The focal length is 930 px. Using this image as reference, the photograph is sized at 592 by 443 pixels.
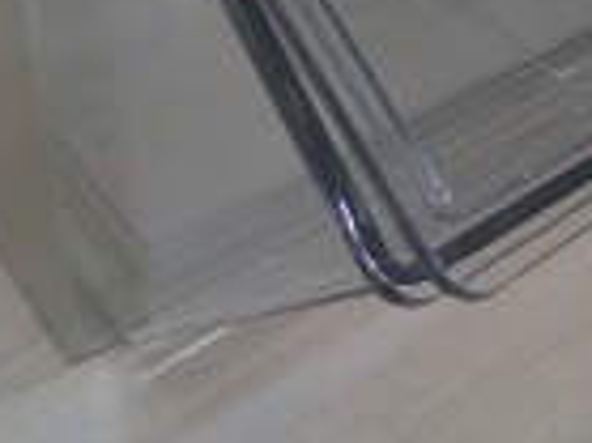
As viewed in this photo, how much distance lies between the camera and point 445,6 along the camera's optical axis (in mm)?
243

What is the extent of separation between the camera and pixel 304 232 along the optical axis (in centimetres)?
18.8

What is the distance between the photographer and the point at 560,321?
190 mm

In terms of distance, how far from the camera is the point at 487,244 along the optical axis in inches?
3.71

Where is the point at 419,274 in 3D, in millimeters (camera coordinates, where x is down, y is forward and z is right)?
(5, 88, 11)

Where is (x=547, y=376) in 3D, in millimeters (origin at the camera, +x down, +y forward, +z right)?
(29, 181, 46)

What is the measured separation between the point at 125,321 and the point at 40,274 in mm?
18

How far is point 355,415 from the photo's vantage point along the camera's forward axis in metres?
0.17

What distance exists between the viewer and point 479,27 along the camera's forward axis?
0.786 ft

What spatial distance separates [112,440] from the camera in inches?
6.03

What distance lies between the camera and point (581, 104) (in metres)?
0.23

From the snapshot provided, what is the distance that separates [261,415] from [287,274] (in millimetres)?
30

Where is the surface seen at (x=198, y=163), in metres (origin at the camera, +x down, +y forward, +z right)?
(-0.012, 0.192, -0.021)

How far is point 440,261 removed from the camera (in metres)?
0.09

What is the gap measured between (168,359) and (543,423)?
0.07 meters
